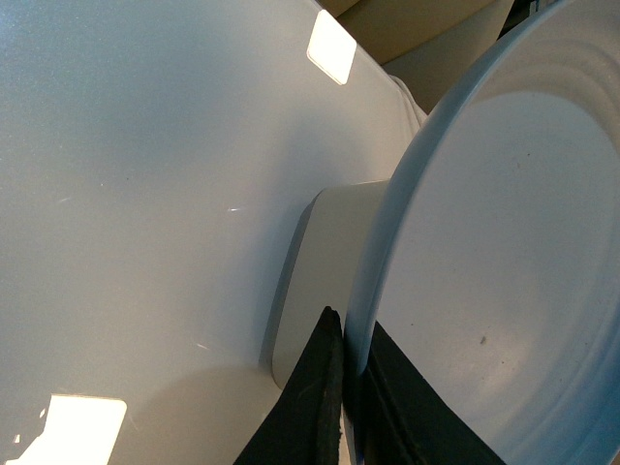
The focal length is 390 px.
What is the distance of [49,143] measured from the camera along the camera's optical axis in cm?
29.8

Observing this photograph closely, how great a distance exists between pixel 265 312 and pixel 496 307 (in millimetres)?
300

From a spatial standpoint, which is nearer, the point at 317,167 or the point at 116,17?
the point at 116,17

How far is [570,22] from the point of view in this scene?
4.30 inches

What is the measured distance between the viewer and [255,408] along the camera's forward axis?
40.7cm

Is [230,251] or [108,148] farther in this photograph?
[230,251]

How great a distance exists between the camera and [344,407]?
8.9 centimetres

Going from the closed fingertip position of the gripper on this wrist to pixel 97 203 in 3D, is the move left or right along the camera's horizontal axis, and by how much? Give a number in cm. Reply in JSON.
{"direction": "left", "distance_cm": 18.5}

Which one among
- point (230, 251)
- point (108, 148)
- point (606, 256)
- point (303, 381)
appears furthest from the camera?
point (230, 251)

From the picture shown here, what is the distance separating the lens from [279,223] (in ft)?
1.424

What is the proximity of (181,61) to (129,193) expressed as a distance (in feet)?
0.455

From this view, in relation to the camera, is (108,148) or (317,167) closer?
(108,148)

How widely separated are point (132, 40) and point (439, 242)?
343mm

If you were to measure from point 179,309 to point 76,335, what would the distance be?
85mm

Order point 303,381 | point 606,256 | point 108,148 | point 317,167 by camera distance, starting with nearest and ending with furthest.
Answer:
point 303,381
point 606,256
point 108,148
point 317,167

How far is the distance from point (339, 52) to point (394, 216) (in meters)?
0.486

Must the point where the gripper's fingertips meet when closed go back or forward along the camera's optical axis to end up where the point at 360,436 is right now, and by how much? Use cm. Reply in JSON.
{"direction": "back", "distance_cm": 2.0}

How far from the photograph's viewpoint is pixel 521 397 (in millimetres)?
175

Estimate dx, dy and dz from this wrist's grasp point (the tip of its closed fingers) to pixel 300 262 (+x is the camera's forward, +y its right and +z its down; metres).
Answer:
(0.316, -0.018, 0.005)

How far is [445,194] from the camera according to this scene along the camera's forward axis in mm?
118

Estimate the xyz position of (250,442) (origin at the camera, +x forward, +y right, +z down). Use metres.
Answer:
(0.060, -0.009, 0.032)

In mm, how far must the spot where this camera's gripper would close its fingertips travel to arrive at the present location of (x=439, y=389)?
65

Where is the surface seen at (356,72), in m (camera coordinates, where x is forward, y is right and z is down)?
(0.524, 0.065, -0.226)

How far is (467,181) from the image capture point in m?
0.122

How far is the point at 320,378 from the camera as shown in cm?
7.3

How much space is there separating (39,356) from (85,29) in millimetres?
264

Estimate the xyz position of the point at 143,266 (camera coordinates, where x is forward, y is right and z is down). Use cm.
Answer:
(34.2, -14.7, 2.6)
